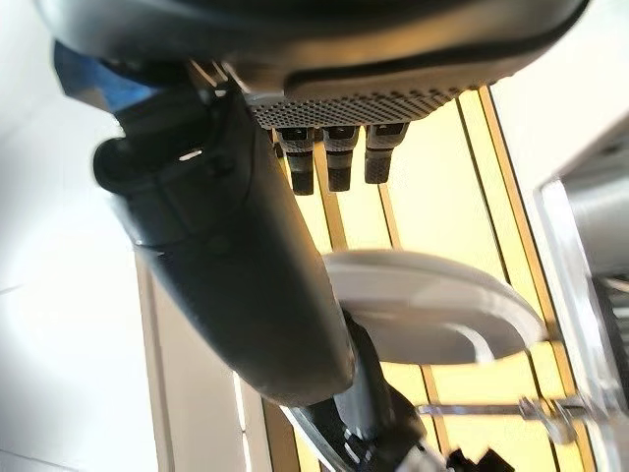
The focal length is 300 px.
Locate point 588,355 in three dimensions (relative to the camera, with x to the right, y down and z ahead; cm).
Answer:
(44.7, 17.9, 48.2)

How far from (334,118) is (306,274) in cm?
4.6

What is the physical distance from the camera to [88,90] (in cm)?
4.5

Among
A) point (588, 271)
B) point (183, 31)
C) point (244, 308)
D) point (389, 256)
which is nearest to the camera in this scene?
point (183, 31)

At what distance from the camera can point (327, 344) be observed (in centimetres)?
8.3

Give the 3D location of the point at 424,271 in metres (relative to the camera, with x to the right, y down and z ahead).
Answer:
(0.075, 0.018, 0.204)

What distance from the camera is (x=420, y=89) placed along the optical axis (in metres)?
0.062

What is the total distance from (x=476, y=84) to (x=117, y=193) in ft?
0.227

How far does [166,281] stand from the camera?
6.1cm

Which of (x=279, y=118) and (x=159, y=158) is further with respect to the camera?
(x=279, y=118)

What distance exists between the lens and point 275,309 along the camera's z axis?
6.9cm

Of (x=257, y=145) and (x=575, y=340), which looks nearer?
(x=257, y=145)

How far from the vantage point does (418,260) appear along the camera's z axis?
0.206m

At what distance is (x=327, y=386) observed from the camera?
0.298 ft

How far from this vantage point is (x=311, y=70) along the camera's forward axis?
0.164 feet

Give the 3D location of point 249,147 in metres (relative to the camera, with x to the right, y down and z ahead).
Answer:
(-0.012, -0.018, 0.053)

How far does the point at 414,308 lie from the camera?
218 mm

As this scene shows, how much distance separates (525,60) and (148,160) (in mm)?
65

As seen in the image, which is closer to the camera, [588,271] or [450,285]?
[450,285]

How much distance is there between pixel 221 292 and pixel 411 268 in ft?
0.540

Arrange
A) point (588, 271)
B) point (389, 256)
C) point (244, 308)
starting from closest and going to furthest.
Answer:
1. point (244, 308)
2. point (389, 256)
3. point (588, 271)

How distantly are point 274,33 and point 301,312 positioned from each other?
0.181ft
